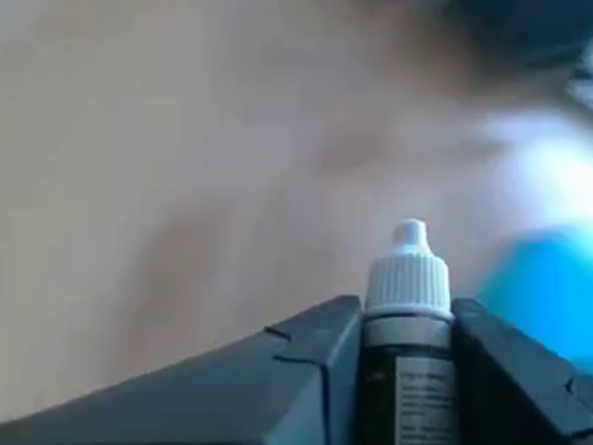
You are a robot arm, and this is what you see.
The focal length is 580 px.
Input: Is the spot at pixel [61, 77] less than 8.4 cm from the camera? True or false?
Output: false
Input: The spot at pixel [59, 116] to the spot at pixel [61, 77], how far, in centimetres?
Output: 1.7
Input: Compare the depth of the spot at pixel [215, 257] and the spot at pixel [503, 240]; which is closer to the camera?
Output: spot at pixel [215, 257]
Input: Give the depth of the spot at pixel [38, 298] relative to the camera. (in centimetres)
Output: 16.7
Input: i need the depth for the spot at pixel [59, 116]
(in centimetres)
Output: 19.9
Input: Which object lies further away from the lens, the spot at pixel [312, 73] or the spot at pixel [174, 242]?
Output: spot at pixel [312, 73]
